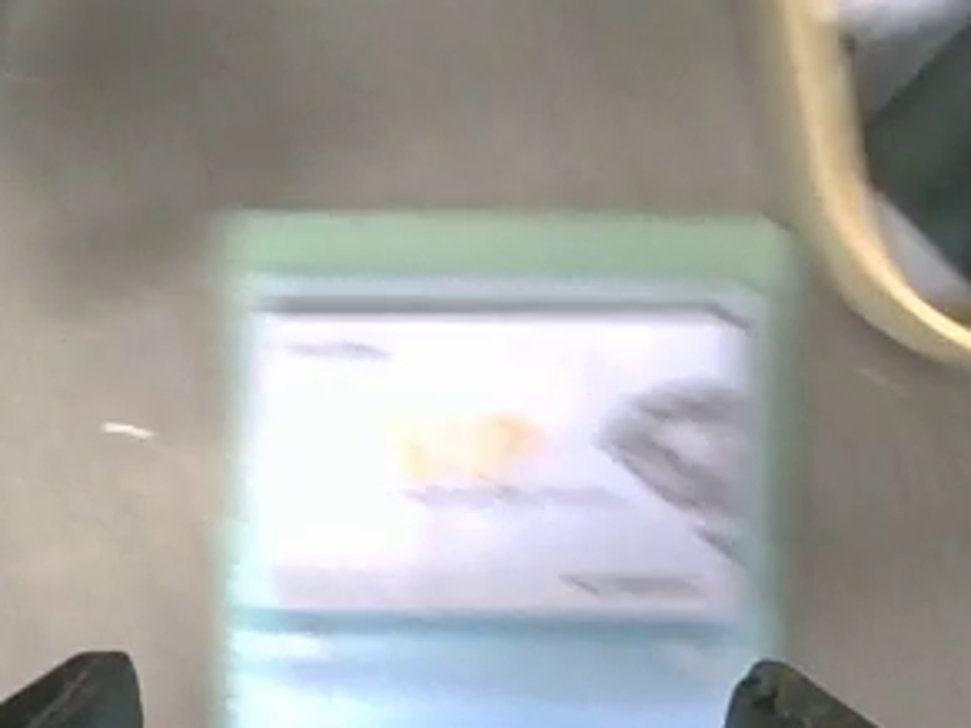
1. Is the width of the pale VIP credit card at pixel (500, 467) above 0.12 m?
no
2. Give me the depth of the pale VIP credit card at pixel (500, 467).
26.3 cm
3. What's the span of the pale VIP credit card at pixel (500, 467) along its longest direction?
9.3 cm
